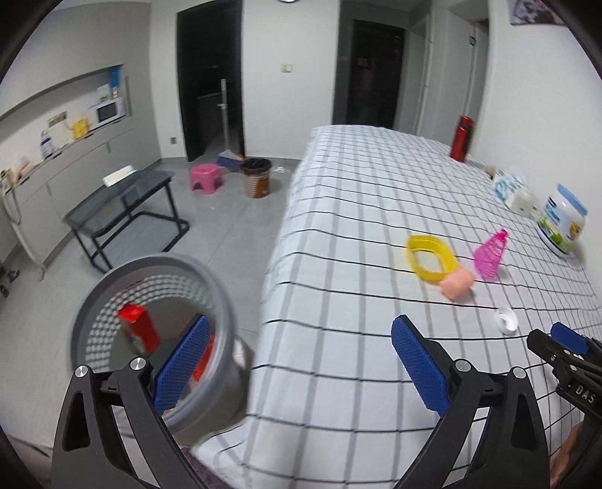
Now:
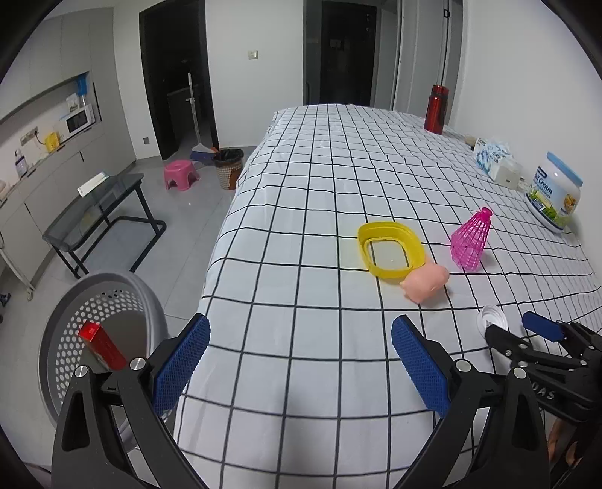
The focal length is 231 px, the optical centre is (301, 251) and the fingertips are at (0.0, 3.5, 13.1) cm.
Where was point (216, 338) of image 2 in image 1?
[296, 316]
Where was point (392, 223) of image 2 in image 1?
[431, 237]
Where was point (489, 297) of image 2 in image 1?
[503, 301]
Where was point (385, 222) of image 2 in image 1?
[425, 236]
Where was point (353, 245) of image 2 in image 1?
[401, 252]
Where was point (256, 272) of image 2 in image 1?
[326, 266]
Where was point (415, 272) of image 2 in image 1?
[450, 275]
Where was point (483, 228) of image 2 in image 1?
[500, 246]
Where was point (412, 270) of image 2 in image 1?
[448, 274]
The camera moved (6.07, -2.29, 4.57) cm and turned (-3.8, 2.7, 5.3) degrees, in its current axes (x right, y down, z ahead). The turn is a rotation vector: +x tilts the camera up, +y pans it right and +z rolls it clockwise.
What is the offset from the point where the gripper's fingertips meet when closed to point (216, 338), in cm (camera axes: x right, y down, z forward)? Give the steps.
In image 1: (296, 316)
Lens distortion: too large to triangulate
Depth by eye ≈ 17.3 cm
Right of the camera ≈ -7.1 cm
Down from the camera ≈ 7.2 cm
Offset = (right, down, depth) - fingertips = (-7.1, 7.2, 17.3) - (0.0, 3.5, 13.1) = (-7.1, 3.7, 4.2) cm
Would closing now pinch that exact spot? no
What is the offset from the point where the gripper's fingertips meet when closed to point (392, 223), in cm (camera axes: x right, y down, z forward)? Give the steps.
In image 1: (431, 237)
Lens distortion: too large to triangulate
Depth by eye ≈ 25.1 cm
Right of the camera ≈ 10.5 cm
Down from the camera ≈ -3.3 cm
Offset = (right, down, depth) - fingertips = (10.5, -3.3, 25.1) - (0.0, 3.5, 13.1) = (10.5, -6.8, 12.0) cm
Would closing now pinch that exact spot? no
